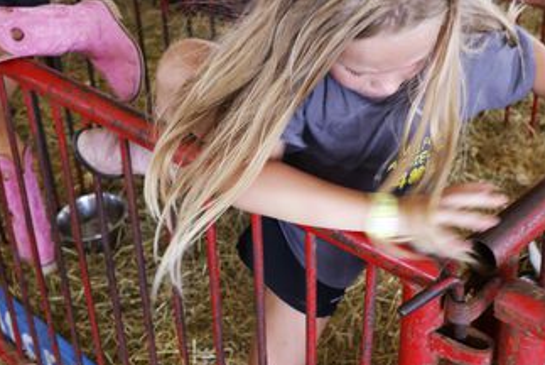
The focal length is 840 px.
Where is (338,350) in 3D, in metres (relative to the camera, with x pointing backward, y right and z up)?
(-2.91, 0.22, -0.57)

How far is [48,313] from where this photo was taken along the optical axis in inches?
98.0

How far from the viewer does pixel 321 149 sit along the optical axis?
6.00 feet

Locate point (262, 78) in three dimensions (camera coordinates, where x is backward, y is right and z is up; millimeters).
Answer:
(-1576, -20, 195)

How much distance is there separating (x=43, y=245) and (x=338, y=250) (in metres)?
1.42

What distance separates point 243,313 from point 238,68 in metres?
1.60

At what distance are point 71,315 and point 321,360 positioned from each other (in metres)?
0.91

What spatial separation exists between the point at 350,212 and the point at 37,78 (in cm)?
86

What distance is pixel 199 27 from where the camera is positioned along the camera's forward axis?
16.1 feet

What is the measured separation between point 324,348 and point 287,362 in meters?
0.55

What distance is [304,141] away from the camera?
70.2 inches

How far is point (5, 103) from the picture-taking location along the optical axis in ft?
6.80

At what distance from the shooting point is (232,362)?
113 inches

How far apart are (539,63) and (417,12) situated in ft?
1.84

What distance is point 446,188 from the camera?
4.76ft

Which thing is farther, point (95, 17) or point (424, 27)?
point (95, 17)

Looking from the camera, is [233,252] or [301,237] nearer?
[301,237]

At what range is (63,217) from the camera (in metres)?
3.61

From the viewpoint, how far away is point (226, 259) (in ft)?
10.8

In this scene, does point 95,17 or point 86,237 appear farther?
point 86,237

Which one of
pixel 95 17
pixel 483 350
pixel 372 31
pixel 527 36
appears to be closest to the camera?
pixel 483 350

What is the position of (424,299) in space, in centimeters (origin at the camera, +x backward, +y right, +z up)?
(-114, 20, -15)

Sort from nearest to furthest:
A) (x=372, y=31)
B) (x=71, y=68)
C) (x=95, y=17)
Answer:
(x=372, y=31)
(x=95, y=17)
(x=71, y=68)
